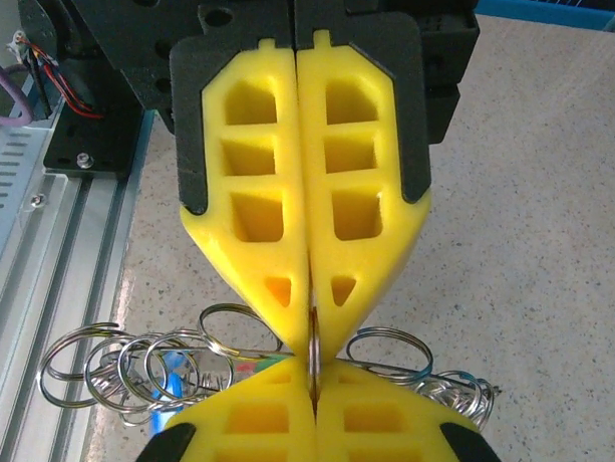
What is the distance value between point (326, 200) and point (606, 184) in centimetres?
50.0

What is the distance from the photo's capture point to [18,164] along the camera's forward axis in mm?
343

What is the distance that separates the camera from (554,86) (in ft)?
1.71

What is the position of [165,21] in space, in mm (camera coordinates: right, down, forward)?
(-34, -50, 94)

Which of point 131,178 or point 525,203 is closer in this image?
point 131,178

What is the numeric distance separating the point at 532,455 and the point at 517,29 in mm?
569

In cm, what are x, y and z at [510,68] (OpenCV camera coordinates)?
(27.4, -21.9, 52.6)

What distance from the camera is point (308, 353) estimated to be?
0.254ft

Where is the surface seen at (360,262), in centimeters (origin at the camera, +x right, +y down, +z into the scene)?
(1.0, 0.6, 7.7)

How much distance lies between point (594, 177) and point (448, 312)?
0.888 ft

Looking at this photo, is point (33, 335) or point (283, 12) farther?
point (33, 335)

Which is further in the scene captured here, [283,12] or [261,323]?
[261,323]

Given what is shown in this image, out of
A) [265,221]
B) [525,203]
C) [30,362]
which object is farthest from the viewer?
[525,203]

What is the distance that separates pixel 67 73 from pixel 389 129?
13.69 inches

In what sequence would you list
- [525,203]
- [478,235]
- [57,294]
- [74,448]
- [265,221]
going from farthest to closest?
[525,203] > [478,235] > [57,294] > [74,448] > [265,221]

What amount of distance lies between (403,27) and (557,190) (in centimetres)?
42.7

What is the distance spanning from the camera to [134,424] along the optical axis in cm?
25.7

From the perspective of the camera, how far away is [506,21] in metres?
0.58

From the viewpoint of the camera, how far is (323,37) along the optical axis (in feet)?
0.27

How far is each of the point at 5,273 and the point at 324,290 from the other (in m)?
0.32

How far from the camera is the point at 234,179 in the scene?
79 mm

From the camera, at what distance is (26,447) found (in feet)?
0.80

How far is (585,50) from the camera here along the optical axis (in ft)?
1.90
